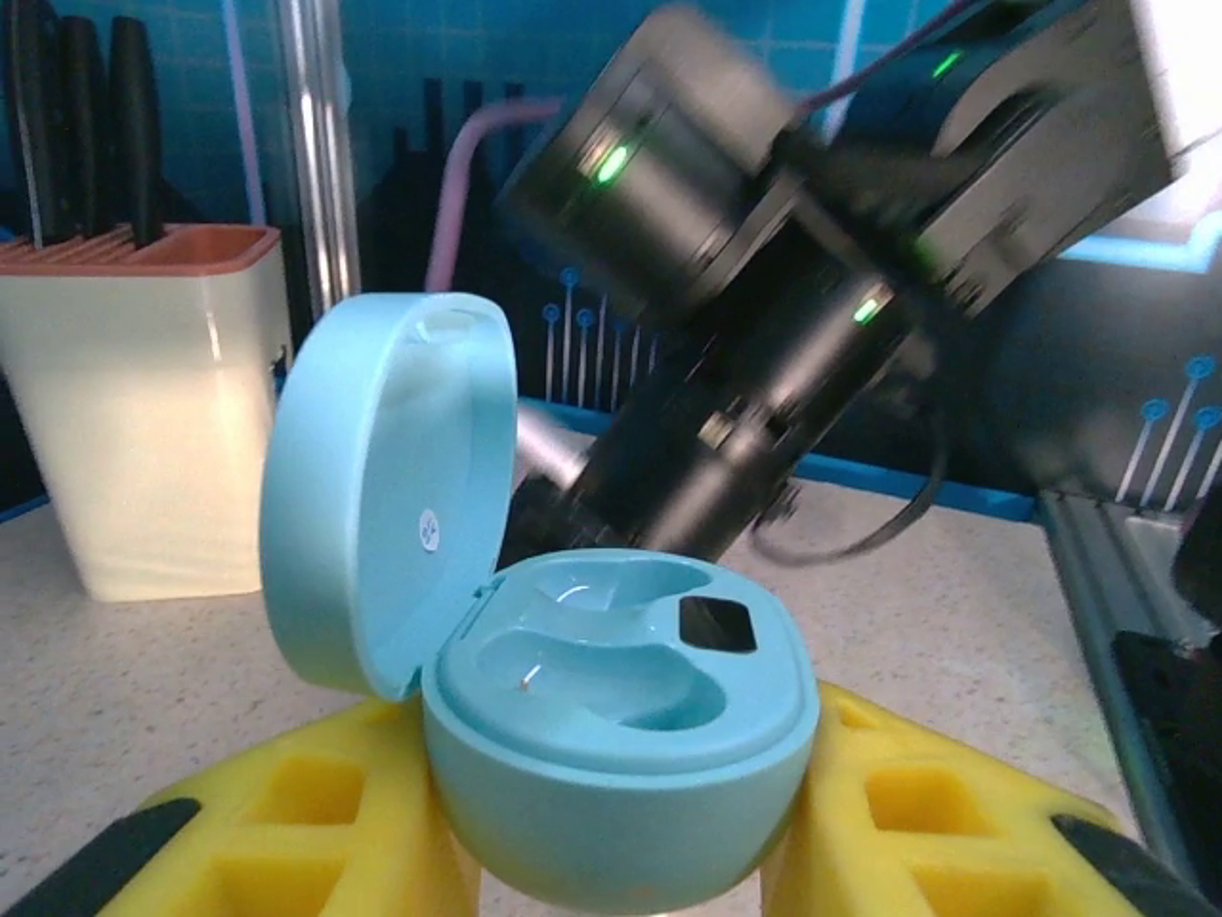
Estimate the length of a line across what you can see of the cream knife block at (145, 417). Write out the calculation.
True size ≈ 20.8 cm
Endpoints: (145, 245), (145, 600)
Apparent size = 600 − 245 = 355 px
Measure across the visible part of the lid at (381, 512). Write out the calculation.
True size ≈ 3.6 cm
Endpoints: (349, 689), (422, 295)
Apparent size = √((422 − 349)² + (689 − 295)²) = 401 px
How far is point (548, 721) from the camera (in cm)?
6.1
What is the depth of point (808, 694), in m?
0.070
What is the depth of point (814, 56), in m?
0.586
